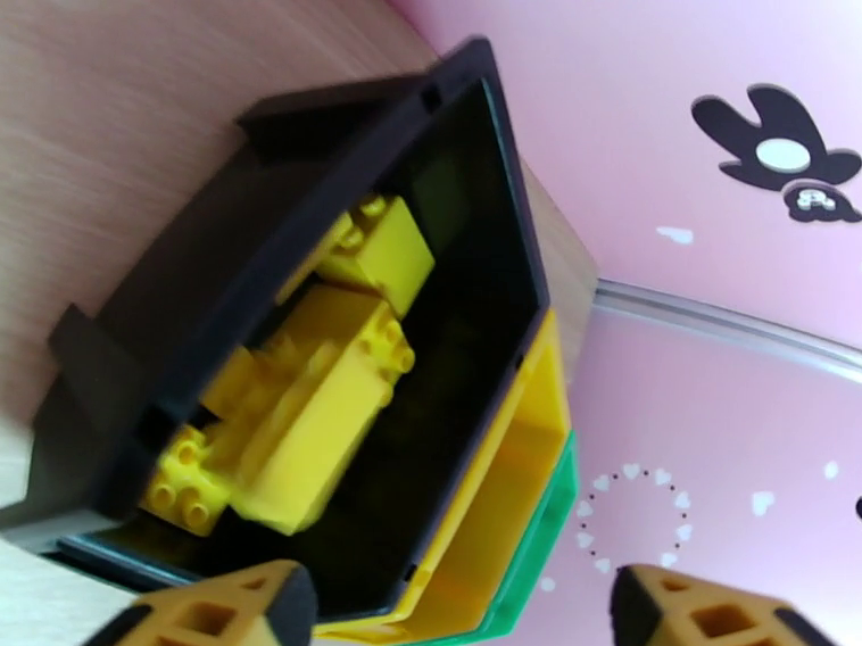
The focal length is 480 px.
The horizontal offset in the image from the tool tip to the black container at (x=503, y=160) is 1.2 centimeters to the right.
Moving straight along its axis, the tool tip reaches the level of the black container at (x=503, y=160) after 9.1 centimeters.
